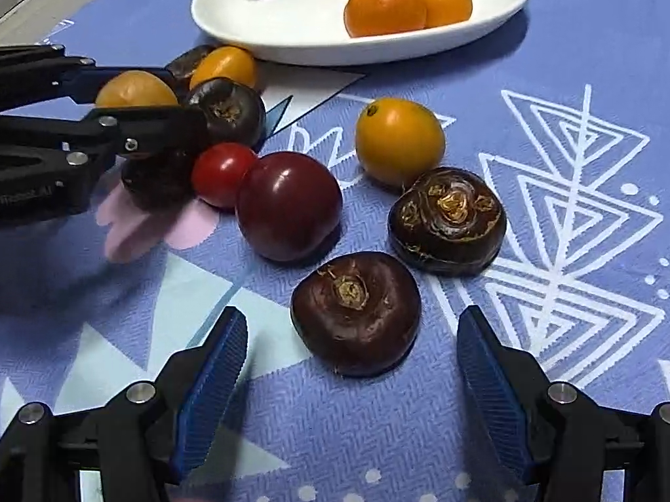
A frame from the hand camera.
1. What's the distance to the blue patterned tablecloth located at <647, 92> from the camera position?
19.1 cm.
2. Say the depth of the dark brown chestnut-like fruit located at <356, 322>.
11.7 cm.
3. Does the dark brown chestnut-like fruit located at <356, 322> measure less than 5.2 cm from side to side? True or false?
True.
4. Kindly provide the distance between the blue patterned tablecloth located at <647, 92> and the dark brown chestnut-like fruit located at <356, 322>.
22.0 cm.
